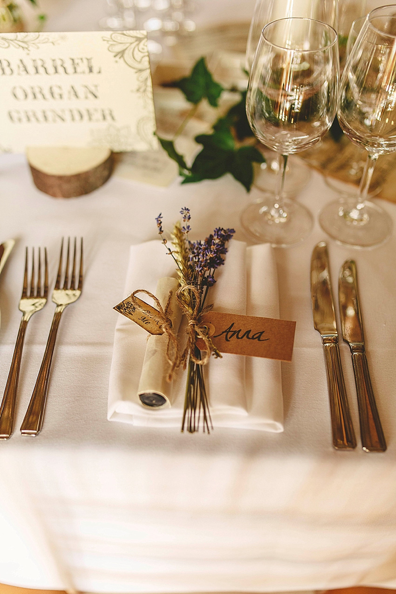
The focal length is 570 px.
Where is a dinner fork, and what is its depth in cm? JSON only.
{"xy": [45, 366], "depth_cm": 48.2}
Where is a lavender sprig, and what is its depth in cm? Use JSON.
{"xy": [201, 281], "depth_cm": 49.4}
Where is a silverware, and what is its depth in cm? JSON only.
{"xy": [330, 349], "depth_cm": 49.4}
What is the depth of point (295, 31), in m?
0.569
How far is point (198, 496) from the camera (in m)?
0.472
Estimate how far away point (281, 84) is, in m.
0.497
